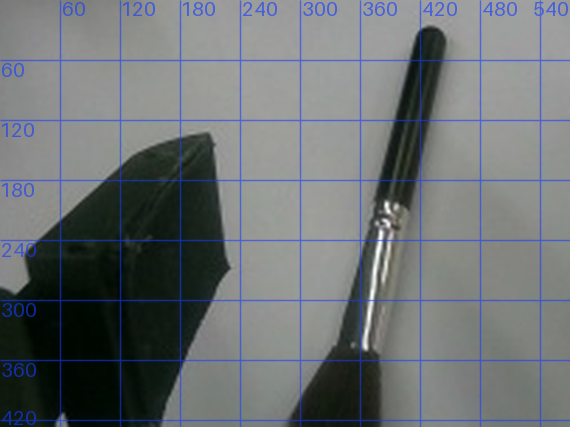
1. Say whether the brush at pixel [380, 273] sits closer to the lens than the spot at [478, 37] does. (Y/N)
Y
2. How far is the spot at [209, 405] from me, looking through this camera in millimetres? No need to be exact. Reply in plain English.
The depth of the spot at [209, 405] is 185 mm.
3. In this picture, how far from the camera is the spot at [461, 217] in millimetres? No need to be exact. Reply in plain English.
Measured from the camera, the spot at [461, 217] is 188 mm away.
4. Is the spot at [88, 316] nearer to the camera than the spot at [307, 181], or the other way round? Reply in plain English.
Between the spot at [307, 181] and the spot at [88, 316], the lens is nearest to the spot at [88, 316].
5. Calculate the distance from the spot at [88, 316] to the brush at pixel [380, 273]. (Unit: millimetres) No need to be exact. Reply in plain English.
distance from the spot at [88, 316] to the brush at pixel [380, 273] is roughly 119 mm
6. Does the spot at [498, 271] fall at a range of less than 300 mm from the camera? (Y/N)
Y
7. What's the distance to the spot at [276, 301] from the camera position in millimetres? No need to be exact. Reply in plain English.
The camera is separated from the spot at [276, 301] by 194 mm.
